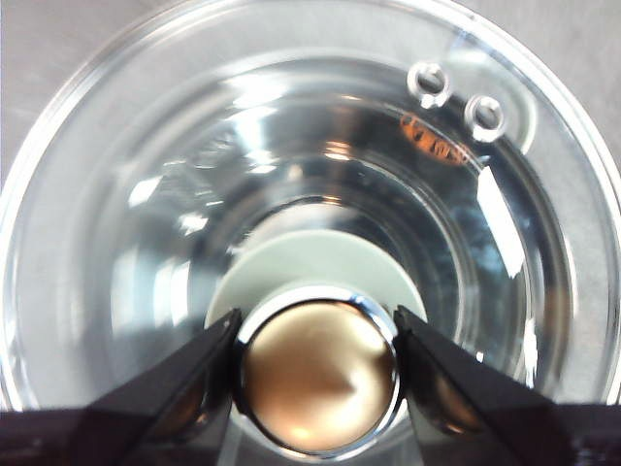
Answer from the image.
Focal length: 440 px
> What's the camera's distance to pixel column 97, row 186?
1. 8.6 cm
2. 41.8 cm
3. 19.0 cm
3
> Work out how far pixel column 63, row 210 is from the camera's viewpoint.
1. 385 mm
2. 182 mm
2
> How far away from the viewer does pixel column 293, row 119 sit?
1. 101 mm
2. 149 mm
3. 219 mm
3
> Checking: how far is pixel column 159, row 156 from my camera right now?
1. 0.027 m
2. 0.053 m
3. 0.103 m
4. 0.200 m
4
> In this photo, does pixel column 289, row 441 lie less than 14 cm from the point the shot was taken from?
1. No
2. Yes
2
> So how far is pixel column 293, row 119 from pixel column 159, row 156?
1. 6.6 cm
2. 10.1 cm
1
